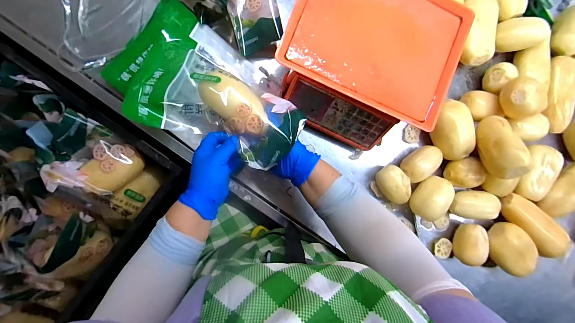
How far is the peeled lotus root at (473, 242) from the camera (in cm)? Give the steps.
Endpoints: (471, 223), (471, 266)
Actual size ≈ 9.5 cm
Size in the image = 266 − 223 = 43 px
Focal length ≈ 260 px
Depth = focal length × actual size / size in the image = 260 × 9.5 / 43 = 57.4 cm
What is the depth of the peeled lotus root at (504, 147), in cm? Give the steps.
Endpoints: (485, 117), (517, 177)
Actual size ≈ 13.4 cm
Size in the image = √((517 − 485)² + (177 − 117)²) = 68 px
Depth = focal length × actual size / size in the image = 260 × 13.4 / 68 = 51.2 cm
